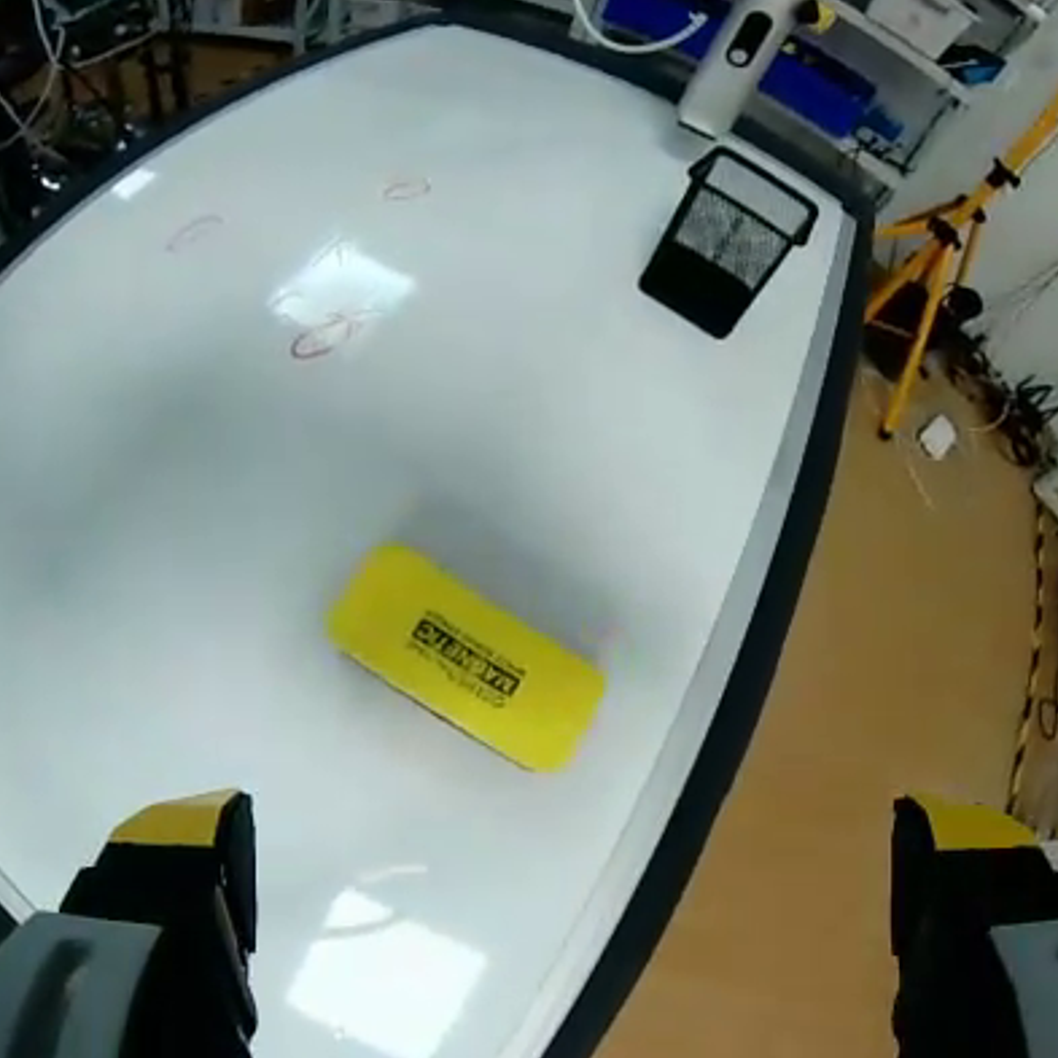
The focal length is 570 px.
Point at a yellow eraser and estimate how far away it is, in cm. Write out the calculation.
Location: (496, 679)
Edges: (350, 585), (582, 732)
Apparent span = √((582 − 350)² + (732 − 585)²) = 275 px
Actual span ≈ 10.8 cm
Distance = focal length × actual span ÷ apparent span = 570 × 10.8 ÷ 275 = 22.4 cm
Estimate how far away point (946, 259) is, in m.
1.25
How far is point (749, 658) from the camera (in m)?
0.28
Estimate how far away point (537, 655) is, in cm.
22.2
